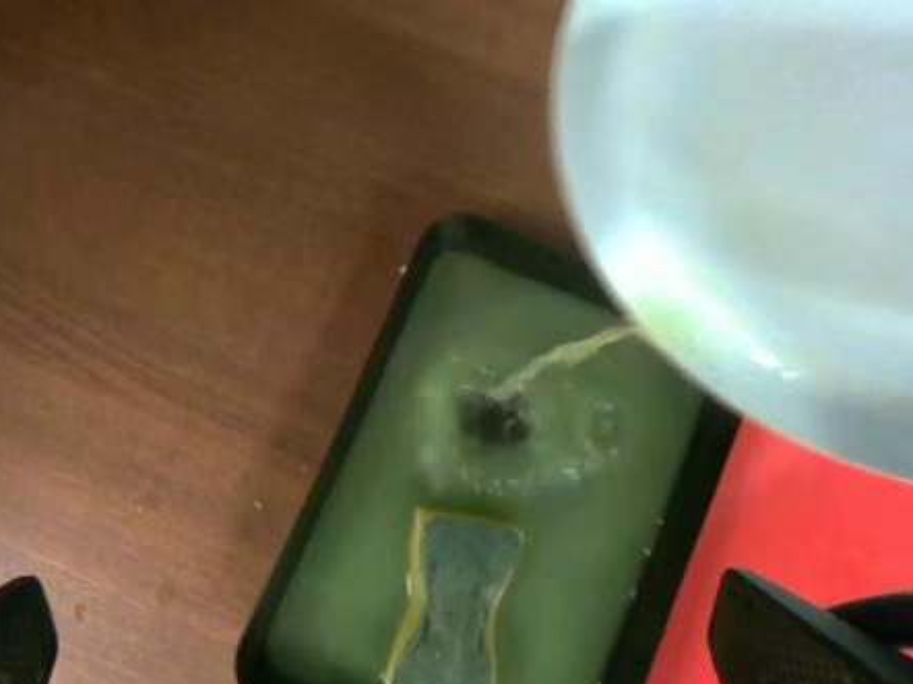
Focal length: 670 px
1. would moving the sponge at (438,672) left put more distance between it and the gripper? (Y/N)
N.
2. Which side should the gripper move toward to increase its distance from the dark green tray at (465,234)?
left
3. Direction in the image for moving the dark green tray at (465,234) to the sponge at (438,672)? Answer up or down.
down
